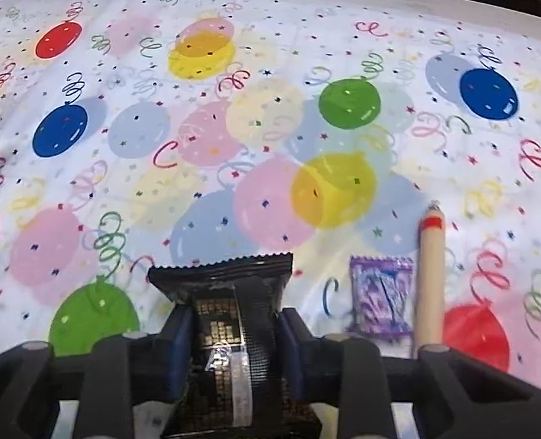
The distance between the lens and point (225, 345) is 0.13 meters.
The distance from the camera to point (111, 156) is 0.25 meters.
Of point (294, 178) and point (369, 72), nearest the camera position is point (294, 178).
From the viewpoint of this photo, point (229, 403) is 0.12 meters away.
